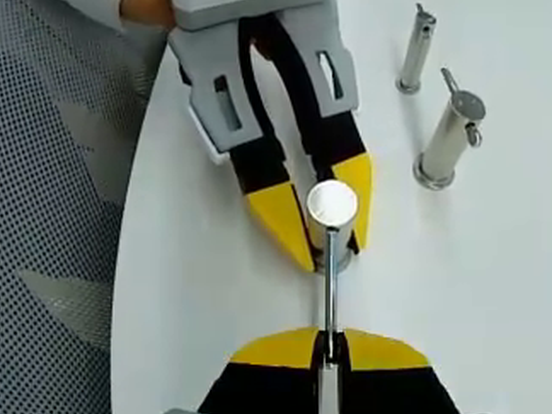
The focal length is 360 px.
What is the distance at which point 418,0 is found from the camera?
0.288 metres

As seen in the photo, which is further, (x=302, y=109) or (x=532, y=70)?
(x=532, y=70)

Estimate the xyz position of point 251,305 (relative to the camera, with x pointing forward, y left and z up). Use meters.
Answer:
(0.184, 0.013, -0.052)

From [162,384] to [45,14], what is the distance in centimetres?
25.2

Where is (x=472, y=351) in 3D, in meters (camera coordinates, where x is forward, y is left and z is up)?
(0.160, -0.101, -0.079)

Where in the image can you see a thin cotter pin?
(331, 285)

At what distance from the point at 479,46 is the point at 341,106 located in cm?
19.4

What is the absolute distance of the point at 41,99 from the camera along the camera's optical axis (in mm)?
196

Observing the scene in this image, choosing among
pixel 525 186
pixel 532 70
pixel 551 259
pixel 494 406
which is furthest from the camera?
pixel 532 70

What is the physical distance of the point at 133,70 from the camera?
0.270 m

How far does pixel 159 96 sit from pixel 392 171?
0.177m

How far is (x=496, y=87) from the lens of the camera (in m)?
0.234

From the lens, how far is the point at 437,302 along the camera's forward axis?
6.86 inches

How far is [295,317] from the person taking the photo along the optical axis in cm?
18.0

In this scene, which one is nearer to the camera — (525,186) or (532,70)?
(525,186)

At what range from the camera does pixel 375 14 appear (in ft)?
0.920

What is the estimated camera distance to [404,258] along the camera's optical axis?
18.7 centimetres

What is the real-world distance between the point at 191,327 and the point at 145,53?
22.6cm
